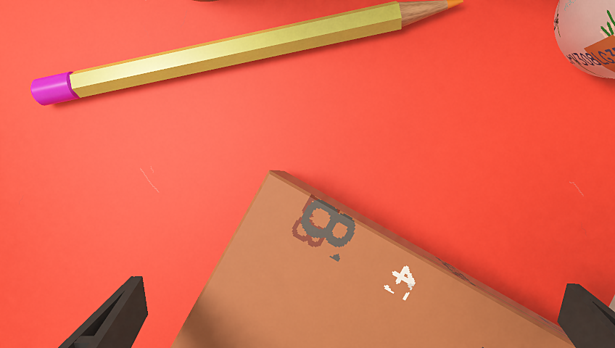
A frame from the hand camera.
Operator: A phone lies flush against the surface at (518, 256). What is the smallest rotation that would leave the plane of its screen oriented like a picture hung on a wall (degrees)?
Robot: 90
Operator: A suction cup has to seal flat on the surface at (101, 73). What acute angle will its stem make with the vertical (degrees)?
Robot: 0
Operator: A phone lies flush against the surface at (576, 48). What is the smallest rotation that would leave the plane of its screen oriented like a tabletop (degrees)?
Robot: 78
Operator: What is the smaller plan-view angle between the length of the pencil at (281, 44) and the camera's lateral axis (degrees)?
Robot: 11
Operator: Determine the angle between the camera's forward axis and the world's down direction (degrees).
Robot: 5
